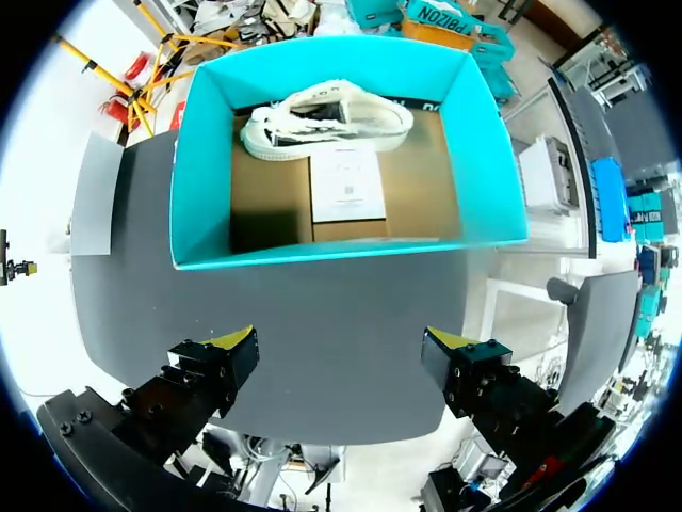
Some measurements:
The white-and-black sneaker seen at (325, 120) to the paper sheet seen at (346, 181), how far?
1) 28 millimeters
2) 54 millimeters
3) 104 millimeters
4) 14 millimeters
3
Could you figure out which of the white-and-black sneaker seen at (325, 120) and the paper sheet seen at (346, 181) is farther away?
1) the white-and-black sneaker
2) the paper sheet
2
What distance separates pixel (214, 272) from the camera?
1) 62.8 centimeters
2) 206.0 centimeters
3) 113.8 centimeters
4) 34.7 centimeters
4
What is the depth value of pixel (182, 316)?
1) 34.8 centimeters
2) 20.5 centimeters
1
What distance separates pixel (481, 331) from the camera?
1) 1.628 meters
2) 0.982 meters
2
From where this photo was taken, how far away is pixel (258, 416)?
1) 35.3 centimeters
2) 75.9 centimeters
1
